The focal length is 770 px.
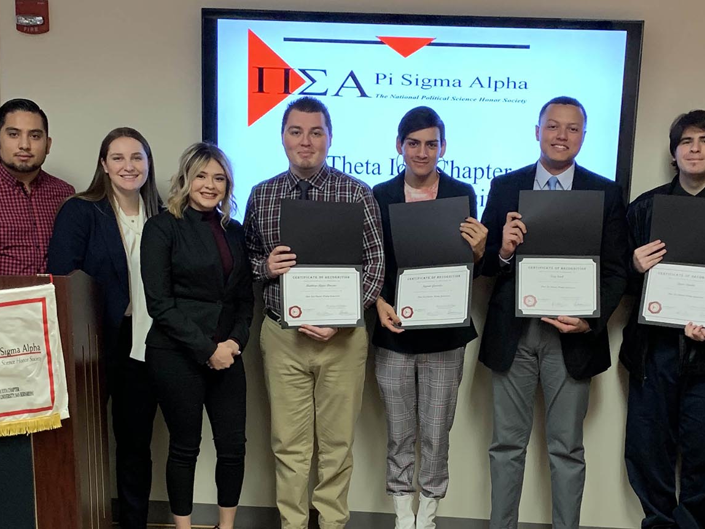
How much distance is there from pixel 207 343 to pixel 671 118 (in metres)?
1.91

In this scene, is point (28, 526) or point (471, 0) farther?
point (471, 0)

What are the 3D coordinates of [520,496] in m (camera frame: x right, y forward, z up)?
(0.66, 2.95, -0.91)

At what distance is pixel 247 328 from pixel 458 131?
1098mm

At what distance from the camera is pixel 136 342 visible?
2687 millimetres

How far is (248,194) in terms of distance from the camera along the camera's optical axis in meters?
3.07

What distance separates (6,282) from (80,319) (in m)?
0.24

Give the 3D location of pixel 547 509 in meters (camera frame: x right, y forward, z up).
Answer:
(0.82, 3.17, -1.03)

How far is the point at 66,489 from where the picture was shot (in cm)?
246

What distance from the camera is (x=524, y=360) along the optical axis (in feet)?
8.98

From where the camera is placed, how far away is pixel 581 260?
2.60 metres

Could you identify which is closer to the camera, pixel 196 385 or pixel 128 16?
pixel 196 385

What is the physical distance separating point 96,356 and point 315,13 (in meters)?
1.48

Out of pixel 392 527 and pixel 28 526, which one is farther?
pixel 392 527

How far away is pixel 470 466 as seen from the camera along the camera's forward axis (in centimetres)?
317

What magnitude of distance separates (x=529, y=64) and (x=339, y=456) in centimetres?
162

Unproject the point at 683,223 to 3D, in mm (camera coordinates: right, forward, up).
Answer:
(1124, 2532, 140)

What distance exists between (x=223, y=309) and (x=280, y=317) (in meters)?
0.21

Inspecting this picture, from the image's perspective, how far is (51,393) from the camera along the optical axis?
7.84 ft

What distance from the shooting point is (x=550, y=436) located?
9.22 feet

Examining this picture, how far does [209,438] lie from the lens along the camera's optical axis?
10.8 feet
